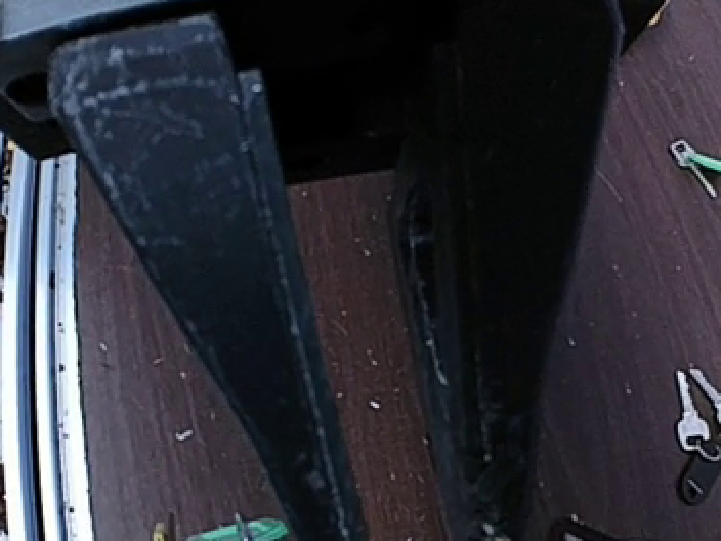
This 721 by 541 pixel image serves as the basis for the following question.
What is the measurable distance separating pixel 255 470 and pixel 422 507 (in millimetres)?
89

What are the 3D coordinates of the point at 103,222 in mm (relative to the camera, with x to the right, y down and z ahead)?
(-148, -29, 383)

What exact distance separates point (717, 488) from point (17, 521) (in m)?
0.41

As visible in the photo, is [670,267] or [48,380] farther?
[670,267]

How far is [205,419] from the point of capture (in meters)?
0.34

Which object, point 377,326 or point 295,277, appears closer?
point 295,277

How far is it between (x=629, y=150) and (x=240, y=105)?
488 millimetres

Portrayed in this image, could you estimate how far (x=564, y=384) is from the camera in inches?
15.59

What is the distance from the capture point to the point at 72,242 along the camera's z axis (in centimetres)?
37.4

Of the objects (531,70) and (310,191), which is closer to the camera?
(531,70)

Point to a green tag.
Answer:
(228,539)

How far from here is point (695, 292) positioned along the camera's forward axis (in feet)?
1.48

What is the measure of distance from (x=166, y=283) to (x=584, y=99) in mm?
47

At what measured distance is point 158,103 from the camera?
0.214 ft

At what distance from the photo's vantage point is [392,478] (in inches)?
13.80

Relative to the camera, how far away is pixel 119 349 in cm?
35.2

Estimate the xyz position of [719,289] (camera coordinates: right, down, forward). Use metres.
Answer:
(0.259, 0.010, 0.457)

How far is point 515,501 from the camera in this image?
7.8cm
